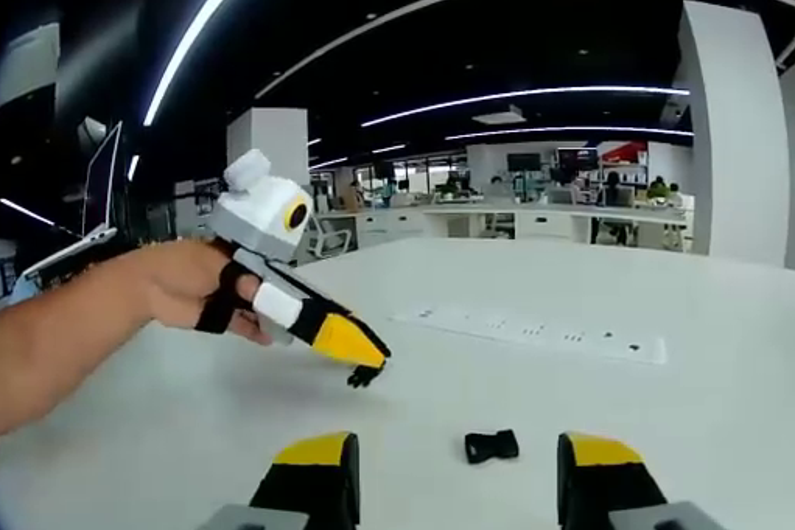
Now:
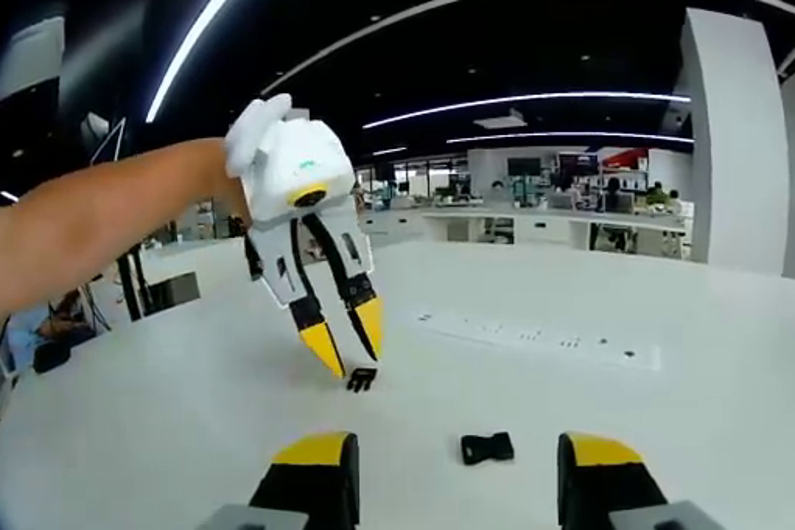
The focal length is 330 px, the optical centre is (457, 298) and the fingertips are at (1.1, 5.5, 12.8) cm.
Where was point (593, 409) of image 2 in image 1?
[597, 404]
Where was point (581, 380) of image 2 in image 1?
[584, 375]
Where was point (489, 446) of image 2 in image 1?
[493, 444]
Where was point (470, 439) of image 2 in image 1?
[474, 437]
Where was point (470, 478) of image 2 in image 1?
[473, 476]
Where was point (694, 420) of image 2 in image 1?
[701, 416]
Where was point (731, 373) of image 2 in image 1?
[738, 367]
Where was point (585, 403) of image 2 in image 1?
[590, 398]
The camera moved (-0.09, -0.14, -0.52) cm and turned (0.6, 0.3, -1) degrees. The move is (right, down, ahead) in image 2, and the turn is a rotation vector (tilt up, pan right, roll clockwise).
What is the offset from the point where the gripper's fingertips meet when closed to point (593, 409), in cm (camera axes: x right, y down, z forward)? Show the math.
In image 1: (597, 404)
Lens distortion: too large to triangulate
Depth by eye ≈ 20.6 cm
Right of the camera ≈ 9.5 cm
Down from the camera ≈ 7.8 cm
Offset = (right, down, depth) − fingertips = (9.5, 7.8, 20.6) − (1.1, 5.5, 12.8) = (8.4, 2.3, 7.8) cm
Would closing now pinch that exact spot? no
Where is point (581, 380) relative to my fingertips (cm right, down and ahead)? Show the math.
In image 1: (584, 375)
Lens distortion: small
With the camera's turn undone = (584, 375) rotated by (-0.6, -0.3, 1) degrees = (581, 381)
Shift in y = 381 − 380 = 1 px, too small to triangulate
Depth by eye ≈ 24.5 cm
Right of the camera ≈ 9.9 cm
Down from the camera ≈ 6.6 cm
Offset = (right, down, depth) − fingertips = (9.9, 6.6, 24.5) − (1.1, 5.5, 12.8) = (8.8, 1.1, 11.7) cm
Would closing now pinch that exact spot? no
